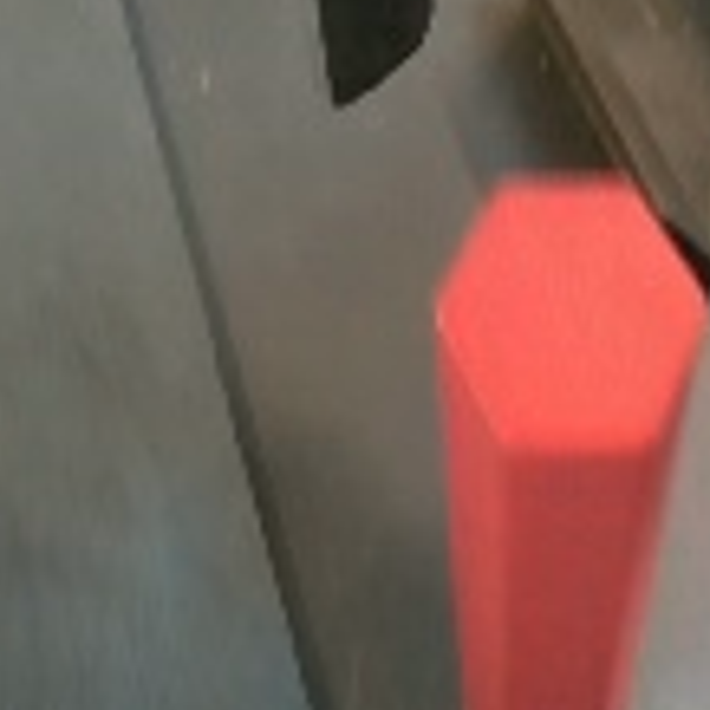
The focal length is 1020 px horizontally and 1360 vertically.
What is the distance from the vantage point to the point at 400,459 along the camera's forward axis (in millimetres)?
290

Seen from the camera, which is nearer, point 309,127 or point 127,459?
point 127,459

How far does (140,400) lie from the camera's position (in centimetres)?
27.3

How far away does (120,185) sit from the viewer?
12.49 inches

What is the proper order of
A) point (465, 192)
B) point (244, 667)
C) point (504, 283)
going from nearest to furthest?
point (504, 283) → point (244, 667) → point (465, 192)

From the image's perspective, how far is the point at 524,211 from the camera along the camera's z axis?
0.128 meters

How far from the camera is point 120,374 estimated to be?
0.895 ft

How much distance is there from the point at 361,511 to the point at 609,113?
111mm

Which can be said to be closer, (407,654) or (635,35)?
(407,654)

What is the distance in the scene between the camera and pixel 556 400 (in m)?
0.115

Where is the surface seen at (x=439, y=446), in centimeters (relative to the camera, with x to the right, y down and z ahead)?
(2.5, 2.0, 29.1)

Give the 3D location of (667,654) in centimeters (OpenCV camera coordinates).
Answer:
(8.1, 5.9, 25.3)

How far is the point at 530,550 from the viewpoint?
12.7 centimetres

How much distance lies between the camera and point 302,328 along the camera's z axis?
0.316m

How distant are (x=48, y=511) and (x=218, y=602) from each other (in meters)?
0.041

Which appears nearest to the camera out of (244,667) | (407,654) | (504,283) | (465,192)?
(504,283)

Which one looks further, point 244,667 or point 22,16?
point 22,16

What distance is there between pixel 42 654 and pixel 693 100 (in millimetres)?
235

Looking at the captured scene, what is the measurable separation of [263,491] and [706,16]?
0.643 feet

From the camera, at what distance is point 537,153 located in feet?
1.101

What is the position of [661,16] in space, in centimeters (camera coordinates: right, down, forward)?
(10.7, -8.9, 34.8)

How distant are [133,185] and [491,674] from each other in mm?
199

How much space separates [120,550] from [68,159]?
10.5 cm
